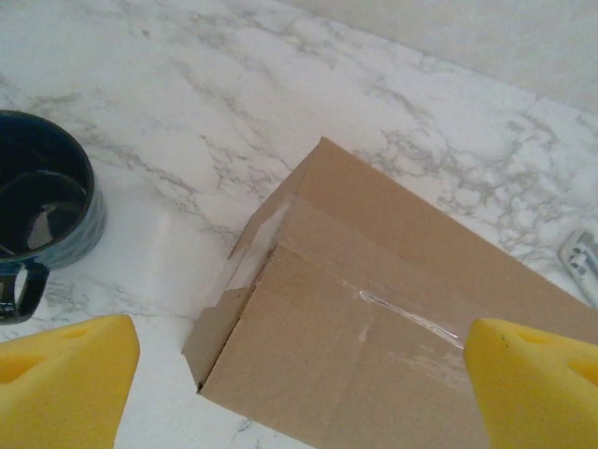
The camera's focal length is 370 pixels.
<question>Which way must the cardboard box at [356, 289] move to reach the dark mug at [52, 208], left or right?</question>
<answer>left</answer>
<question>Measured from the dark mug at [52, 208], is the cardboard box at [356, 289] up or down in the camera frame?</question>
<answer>down</answer>
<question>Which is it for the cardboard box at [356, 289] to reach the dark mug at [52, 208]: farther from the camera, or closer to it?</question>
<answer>farther</answer>
